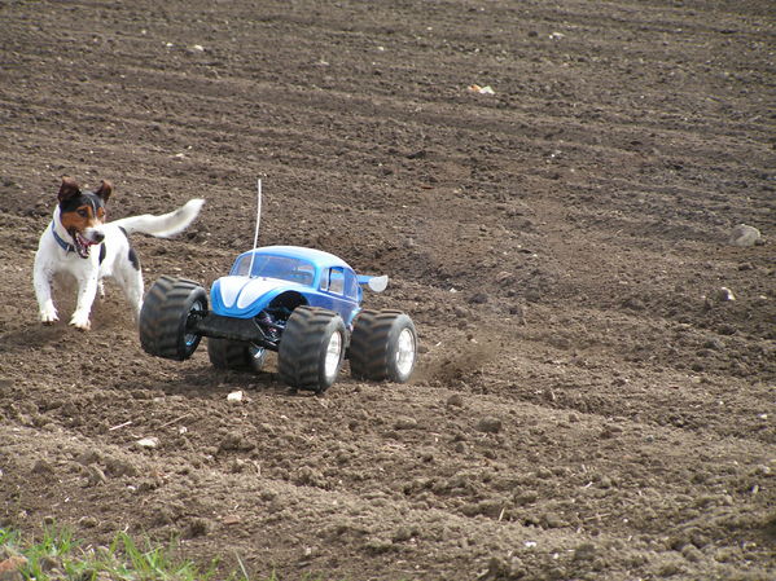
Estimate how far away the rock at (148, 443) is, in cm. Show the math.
Endpoints: (135, 442), (158, 442)
Actual span ≈ 4.3 cm
Apparent span = 158 - 135 = 23 px
Focal length ≈ 5730 px
Depth = focal length × actual span / apparent span = 5730 × 4.3 / 23 = 1071.3 cm
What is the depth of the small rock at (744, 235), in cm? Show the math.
Endpoints: (729, 235), (761, 235)
Actual span ≈ 8.1 cm
Apparent span = 761 - 729 = 32 px
Depth = focal length × actual span / apparent span = 5730 × 8.1 / 32 = 1450.4 cm
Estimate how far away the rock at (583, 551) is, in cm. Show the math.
Endpoints: (574, 551), (596, 551)
Actual span ≈ 4.2 cm
Apparent span = 596 - 574 = 22 px
Depth = focal length × actual span / apparent span = 5730 × 4.2 / 22 = 1093.9 cm
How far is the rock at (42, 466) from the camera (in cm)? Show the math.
Endpoints: (31, 468), (53, 468)
Actual span ≈ 4.5 cm
Apparent span = 53 - 31 = 22 px
Depth = focal length × actual span / apparent span = 5730 × 4.5 / 22 = 1172.0 cm
